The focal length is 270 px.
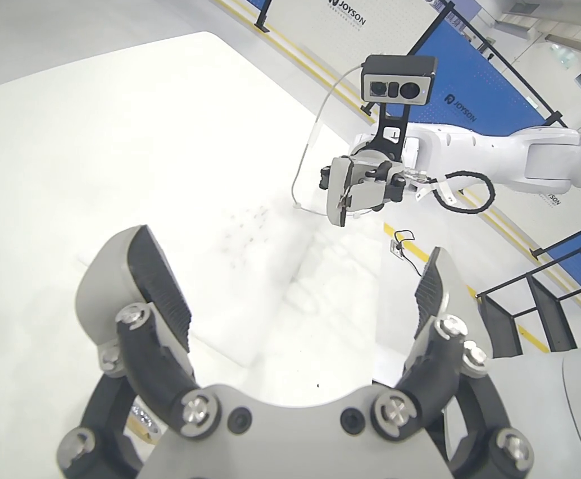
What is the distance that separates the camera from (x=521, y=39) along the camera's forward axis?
4.10m

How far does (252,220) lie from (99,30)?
1925 mm

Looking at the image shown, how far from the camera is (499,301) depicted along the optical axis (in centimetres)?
213.1

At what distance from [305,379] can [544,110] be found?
3613 millimetres

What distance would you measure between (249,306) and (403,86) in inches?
11.39

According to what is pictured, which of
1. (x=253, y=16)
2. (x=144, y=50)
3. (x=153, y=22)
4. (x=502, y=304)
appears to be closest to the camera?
(x=144, y=50)

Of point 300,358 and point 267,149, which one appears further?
point 267,149

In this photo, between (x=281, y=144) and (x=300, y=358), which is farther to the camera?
(x=281, y=144)

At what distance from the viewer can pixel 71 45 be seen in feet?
4.34

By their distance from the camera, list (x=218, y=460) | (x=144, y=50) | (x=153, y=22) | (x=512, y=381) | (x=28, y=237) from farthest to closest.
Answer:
(x=153, y=22), (x=144, y=50), (x=512, y=381), (x=28, y=237), (x=218, y=460)

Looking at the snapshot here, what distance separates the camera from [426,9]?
7.010 ft

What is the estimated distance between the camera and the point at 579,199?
2.73 meters

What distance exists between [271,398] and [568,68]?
6.11 m

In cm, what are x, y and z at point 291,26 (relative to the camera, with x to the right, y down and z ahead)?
(0.4, -210.7, 254.7)

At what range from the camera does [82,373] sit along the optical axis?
217 mm

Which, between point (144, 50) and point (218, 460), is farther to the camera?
point (144, 50)

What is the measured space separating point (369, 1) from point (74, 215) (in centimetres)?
299.2

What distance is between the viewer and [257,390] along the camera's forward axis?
284 mm

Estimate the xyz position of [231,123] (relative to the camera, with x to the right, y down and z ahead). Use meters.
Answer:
(-0.109, -0.213, 0.490)

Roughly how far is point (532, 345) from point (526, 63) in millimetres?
4620

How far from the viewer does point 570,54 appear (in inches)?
137.11

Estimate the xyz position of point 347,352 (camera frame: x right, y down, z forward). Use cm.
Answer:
(8.0, 16.0, 37.4)

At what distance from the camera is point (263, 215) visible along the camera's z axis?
16.22 inches
